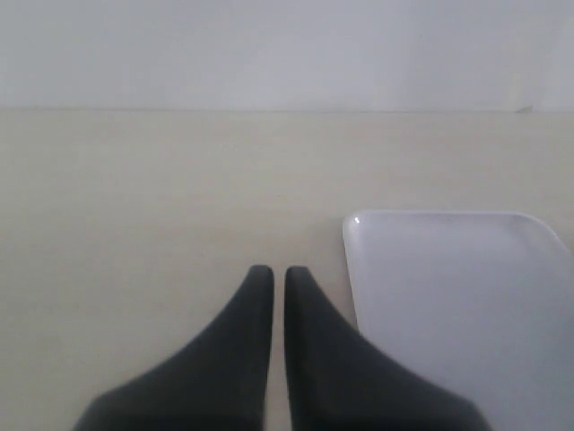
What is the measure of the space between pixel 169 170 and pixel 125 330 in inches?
8.94

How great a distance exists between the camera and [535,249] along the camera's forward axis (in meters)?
0.409

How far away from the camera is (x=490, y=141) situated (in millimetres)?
589

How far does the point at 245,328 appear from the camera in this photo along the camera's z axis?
0.268 feet

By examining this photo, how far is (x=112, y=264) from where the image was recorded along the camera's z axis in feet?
1.254

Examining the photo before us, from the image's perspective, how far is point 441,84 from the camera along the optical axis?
0.640 m

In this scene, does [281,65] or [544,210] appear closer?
[544,210]

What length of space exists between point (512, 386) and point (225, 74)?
49.5 centimetres

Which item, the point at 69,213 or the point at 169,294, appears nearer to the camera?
the point at 169,294

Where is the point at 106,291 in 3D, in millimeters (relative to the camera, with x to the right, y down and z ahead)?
(-144, 77, 357)

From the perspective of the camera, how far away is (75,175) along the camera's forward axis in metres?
0.497

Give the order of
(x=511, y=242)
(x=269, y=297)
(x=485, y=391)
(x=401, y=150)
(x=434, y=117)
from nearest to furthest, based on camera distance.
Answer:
(x=269, y=297) → (x=485, y=391) → (x=511, y=242) → (x=401, y=150) → (x=434, y=117)

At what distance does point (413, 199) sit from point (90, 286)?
12.72 inches

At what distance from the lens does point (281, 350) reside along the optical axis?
0.378 feet

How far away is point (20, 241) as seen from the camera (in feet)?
1.326

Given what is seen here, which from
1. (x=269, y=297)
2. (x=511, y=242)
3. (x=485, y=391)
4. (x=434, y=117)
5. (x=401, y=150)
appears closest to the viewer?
(x=269, y=297)

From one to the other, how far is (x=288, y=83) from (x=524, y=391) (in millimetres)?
468

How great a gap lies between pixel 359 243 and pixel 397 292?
0.063 metres

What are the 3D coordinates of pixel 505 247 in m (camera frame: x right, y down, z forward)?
(0.202, 0.047, 0.409)

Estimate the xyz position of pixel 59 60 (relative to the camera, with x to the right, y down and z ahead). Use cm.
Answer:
(-30.1, -18.0, 59.6)

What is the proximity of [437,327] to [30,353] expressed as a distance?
29.1 centimetres

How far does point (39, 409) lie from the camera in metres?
0.277

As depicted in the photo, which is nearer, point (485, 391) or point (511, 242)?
point (485, 391)
